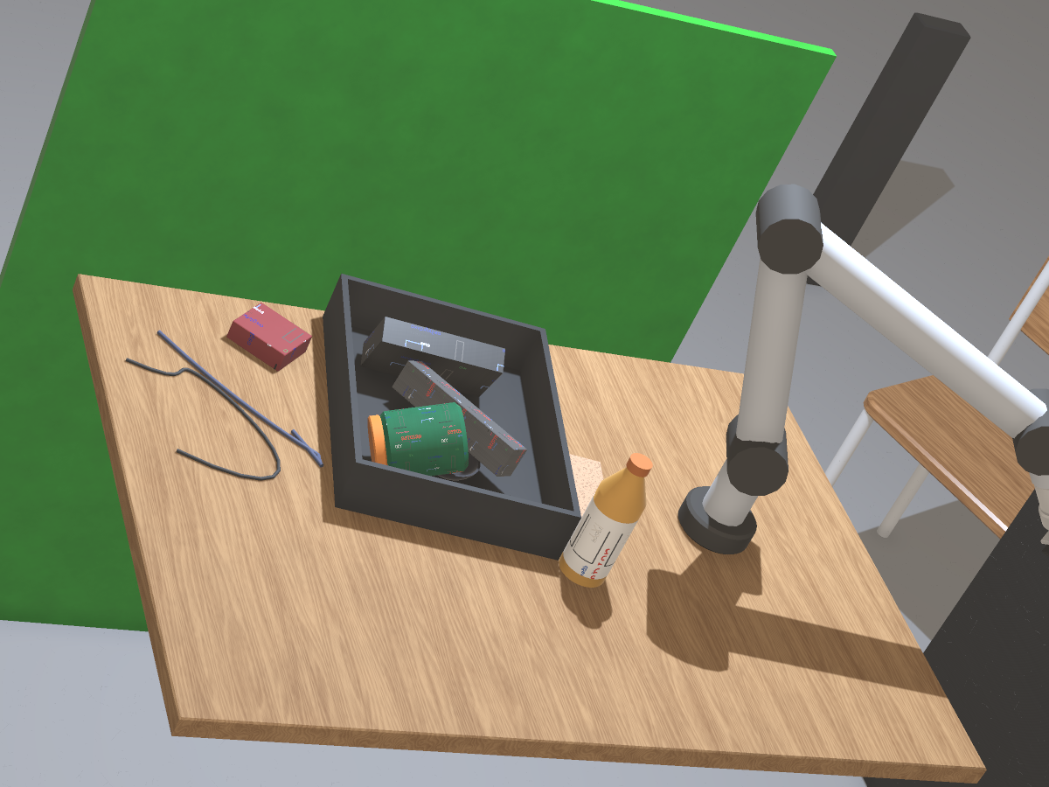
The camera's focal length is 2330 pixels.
The jar near (420, 439) lies at a distance from the box near (477, 424) of about 0.4 ft.
The point at (553, 436) lies at a distance from the point at (541, 382) of about 0.4 ft.
The point at (757, 111) lies at a distance from the point at (830, 249) of about 2.3 ft.
The point at (386, 749) lies at a distance from the point at (371, 452) of about 3.6 ft.
